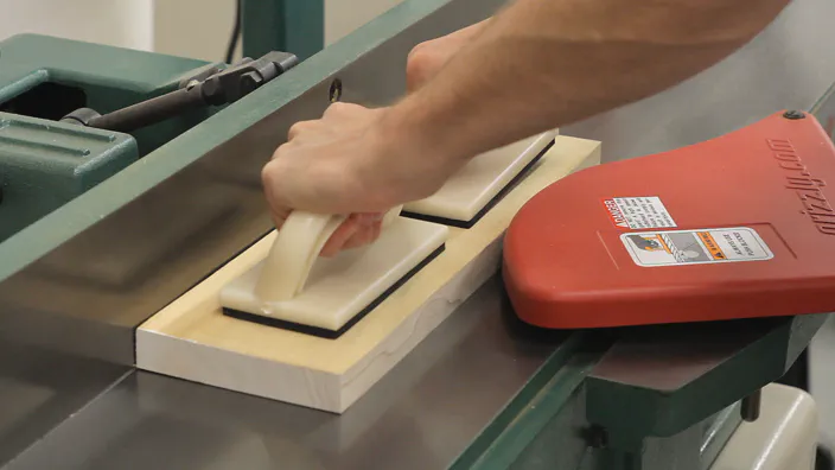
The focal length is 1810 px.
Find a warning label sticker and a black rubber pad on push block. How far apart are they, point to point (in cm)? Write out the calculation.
Warning label sticker: at (696, 247), depth ≈ 121.0 cm
Black rubber pad on push block: at (349, 323), depth ≈ 114.7 cm
Gap in the image plane ≈ 23.5 cm
Depth gap = 121.0 - 114.7 = 6.3 cm
Straight-line distance = sqrt(gap in the image plane^2 + depth gap^2) = sqrt(23.5^2 + 6.3^2) = 24.3 cm
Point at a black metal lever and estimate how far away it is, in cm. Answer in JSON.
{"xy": [191, 95], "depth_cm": 136.2}
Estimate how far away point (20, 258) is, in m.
1.070
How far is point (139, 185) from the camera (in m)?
1.159
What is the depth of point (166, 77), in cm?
147.7
